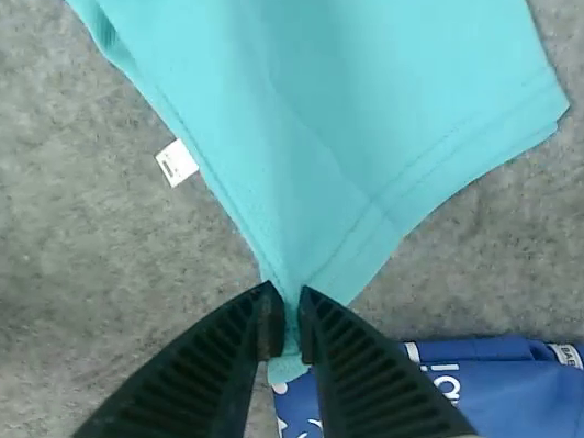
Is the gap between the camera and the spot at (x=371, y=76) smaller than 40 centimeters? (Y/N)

Y

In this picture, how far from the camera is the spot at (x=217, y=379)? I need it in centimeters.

Approximately 9.8 centimeters.

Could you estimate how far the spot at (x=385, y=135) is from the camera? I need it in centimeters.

Roughly 19.2 centimeters.

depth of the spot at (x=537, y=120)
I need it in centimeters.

Somewhere near 20.1 centimeters.

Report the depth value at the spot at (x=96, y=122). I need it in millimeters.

The depth is 202 millimeters.

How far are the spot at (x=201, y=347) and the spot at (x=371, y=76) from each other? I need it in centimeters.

Estimated: 12.3 centimeters.

